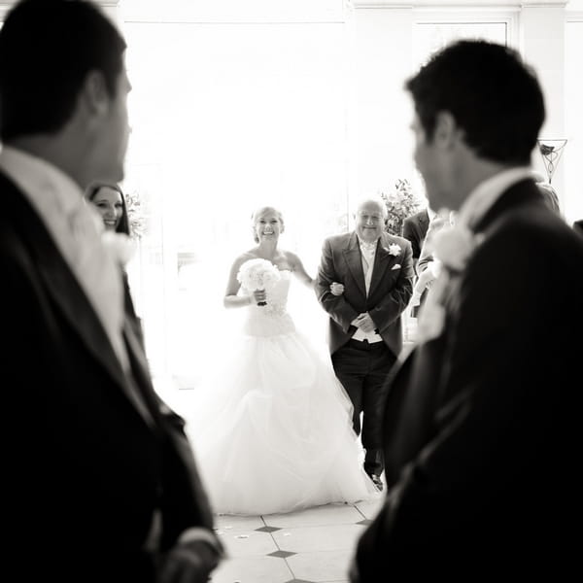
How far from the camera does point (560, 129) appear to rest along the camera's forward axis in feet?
35.4

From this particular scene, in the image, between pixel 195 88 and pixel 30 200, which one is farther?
pixel 195 88

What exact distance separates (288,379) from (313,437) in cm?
43

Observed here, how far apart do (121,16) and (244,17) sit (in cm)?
159

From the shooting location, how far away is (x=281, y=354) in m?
5.88

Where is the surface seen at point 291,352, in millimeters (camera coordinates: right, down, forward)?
(-3, 427, 5934)

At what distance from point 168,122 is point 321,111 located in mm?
2085

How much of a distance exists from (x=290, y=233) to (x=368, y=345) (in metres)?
5.58

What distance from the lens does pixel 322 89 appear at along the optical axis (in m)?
11.6

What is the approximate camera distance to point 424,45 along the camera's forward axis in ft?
36.9

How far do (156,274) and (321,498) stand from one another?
631 cm

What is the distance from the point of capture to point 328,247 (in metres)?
6.33

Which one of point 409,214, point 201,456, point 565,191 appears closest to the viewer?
point 201,456

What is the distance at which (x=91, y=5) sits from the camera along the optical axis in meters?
1.40

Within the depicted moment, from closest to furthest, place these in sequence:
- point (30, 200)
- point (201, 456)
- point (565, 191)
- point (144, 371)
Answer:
1. point (30, 200)
2. point (144, 371)
3. point (201, 456)
4. point (565, 191)

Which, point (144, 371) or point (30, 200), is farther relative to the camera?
point (144, 371)

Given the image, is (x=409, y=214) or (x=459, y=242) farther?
(x=409, y=214)

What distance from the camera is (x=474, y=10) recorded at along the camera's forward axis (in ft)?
36.7

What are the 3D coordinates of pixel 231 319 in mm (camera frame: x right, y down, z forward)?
(-455, 211, 6426)

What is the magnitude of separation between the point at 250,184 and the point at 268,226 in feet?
17.5

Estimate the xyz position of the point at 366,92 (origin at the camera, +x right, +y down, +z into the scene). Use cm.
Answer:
(95, -250, 1063)

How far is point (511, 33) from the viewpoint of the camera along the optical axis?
36.8 ft

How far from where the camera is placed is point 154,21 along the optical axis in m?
11.1
